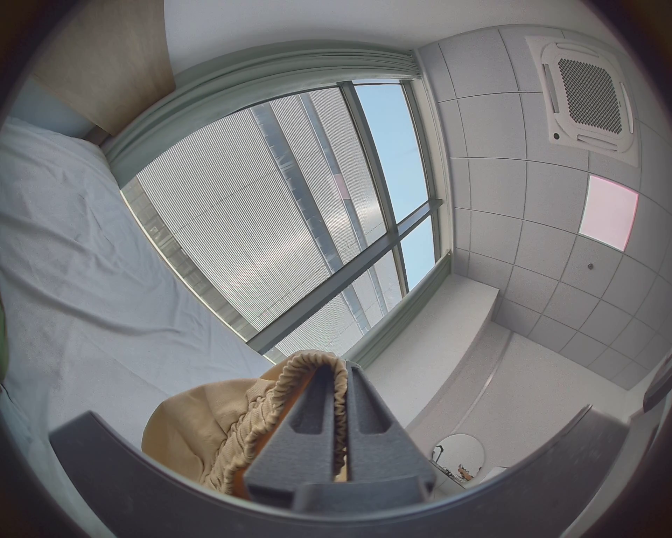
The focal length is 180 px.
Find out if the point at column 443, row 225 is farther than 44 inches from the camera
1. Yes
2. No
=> 1
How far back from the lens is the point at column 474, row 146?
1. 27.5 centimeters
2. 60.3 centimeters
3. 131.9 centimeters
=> 3
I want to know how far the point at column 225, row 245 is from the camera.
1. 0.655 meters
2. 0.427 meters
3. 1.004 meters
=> 3
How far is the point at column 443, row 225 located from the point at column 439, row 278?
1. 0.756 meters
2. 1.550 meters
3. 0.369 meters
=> 1
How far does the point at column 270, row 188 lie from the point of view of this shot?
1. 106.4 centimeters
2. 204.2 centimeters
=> 1
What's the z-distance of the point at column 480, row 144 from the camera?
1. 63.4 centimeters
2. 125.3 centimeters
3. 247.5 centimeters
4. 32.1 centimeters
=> 2
